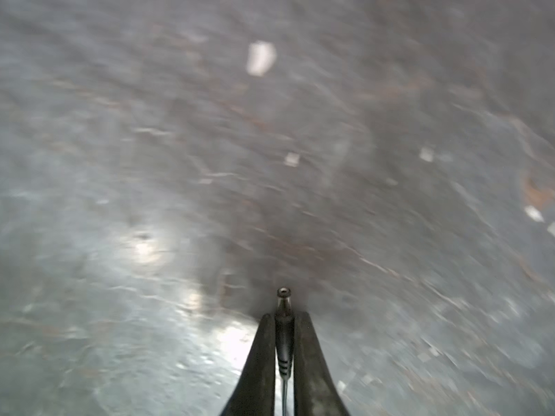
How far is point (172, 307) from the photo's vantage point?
9.7 cm

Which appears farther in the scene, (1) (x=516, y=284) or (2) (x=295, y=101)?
(1) (x=516, y=284)

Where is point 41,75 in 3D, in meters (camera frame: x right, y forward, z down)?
(-0.077, 0.077, -0.041)

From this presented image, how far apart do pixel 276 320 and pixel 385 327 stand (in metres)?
0.050

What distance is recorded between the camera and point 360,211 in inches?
3.67

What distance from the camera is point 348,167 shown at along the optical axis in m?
0.089

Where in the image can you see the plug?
(283, 302)

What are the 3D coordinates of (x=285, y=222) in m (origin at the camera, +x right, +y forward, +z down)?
(0.003, 0.092, 0.005)

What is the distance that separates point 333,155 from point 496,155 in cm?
6.9

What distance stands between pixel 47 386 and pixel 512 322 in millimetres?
205

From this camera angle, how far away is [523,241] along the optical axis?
0.331ft

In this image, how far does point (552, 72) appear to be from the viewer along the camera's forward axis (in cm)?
8.6

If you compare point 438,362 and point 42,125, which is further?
point 438,362

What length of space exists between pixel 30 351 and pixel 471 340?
189 mm

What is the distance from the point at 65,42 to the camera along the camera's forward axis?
0.076 m

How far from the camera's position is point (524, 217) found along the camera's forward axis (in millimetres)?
98

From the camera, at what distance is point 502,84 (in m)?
0.086
